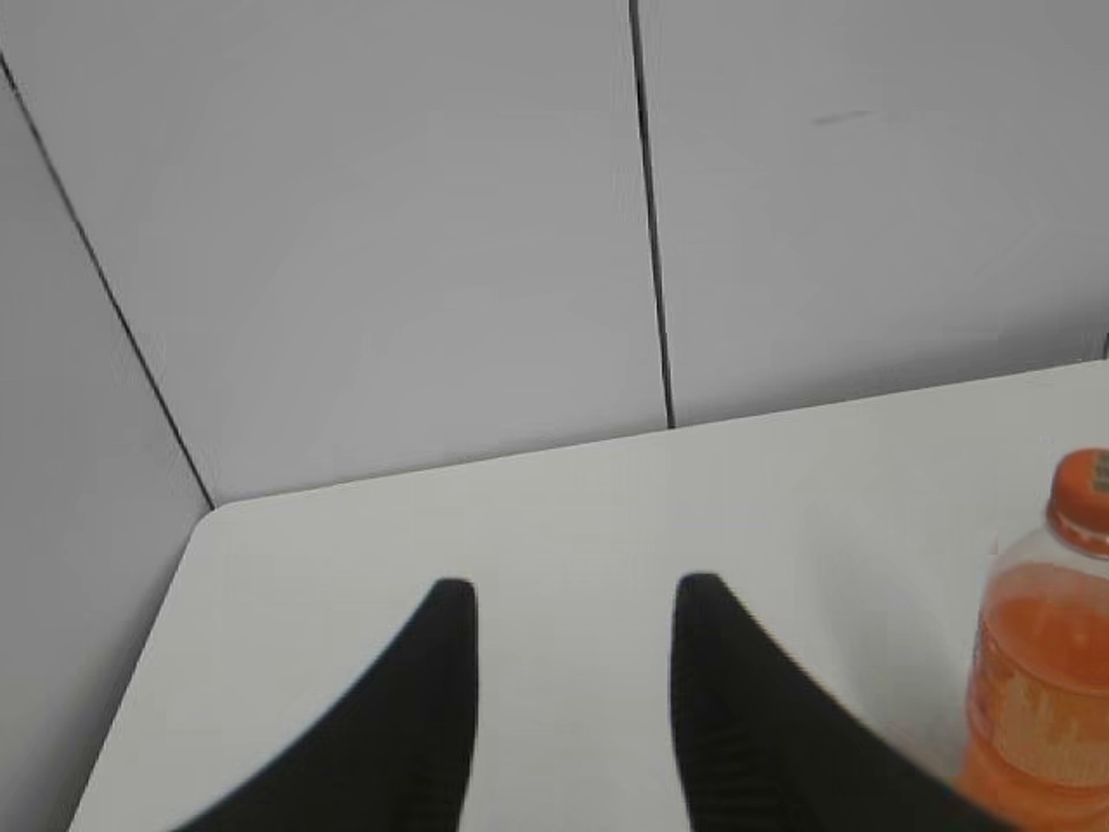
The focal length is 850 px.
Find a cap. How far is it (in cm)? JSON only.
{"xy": [1082, 496], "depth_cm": 27.6}
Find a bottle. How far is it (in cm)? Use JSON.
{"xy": [1042, 659], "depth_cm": 29.7}
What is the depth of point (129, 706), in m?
0.557
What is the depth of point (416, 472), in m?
0.723
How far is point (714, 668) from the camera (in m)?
0.093
